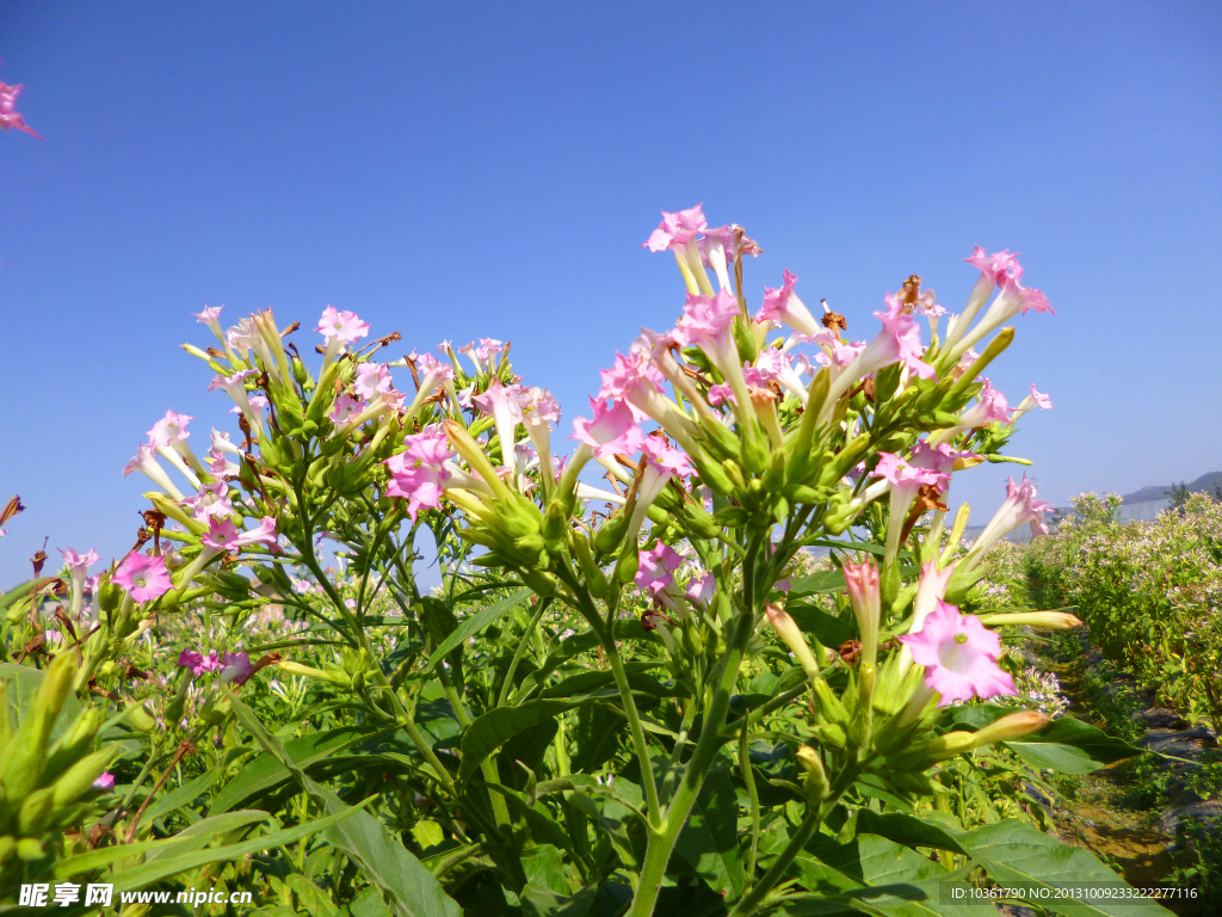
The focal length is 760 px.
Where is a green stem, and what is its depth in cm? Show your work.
Location: (623, 693)
Edge pixels: (567, 567), (660, 824)
Apparent span = sqrt((660 - 567)^2 + (824 - 567)^2) = 273 px
Real span ≈ 10.2 cm
Depth = focal length * real span / apparent span = 760 * 10.2 / 273 = 28.4 cm
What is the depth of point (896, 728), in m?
0.258
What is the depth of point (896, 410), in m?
0.312
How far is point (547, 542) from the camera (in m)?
0.284
